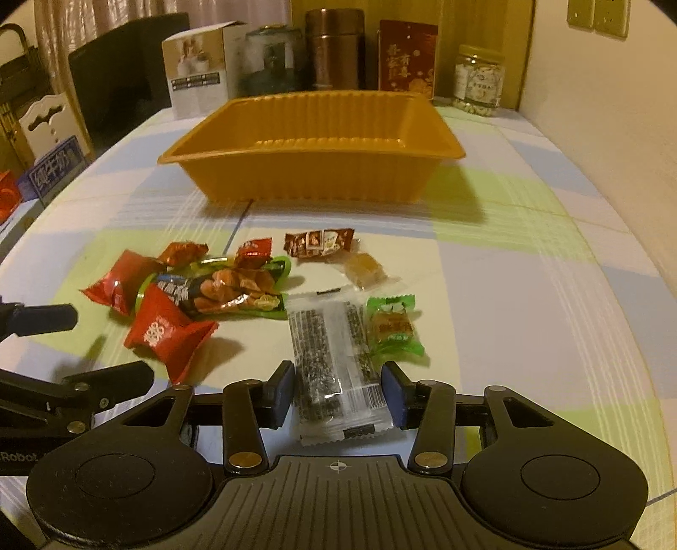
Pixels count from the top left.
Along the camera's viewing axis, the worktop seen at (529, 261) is 23.1cm out.
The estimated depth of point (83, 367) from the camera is 17.0cm.
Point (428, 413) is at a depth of 7.7cm.
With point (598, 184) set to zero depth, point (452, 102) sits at 18.3cm.
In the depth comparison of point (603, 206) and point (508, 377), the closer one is point (508, 377).
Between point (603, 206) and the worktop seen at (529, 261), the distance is 22.7cm.
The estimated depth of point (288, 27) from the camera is 42.5cm.
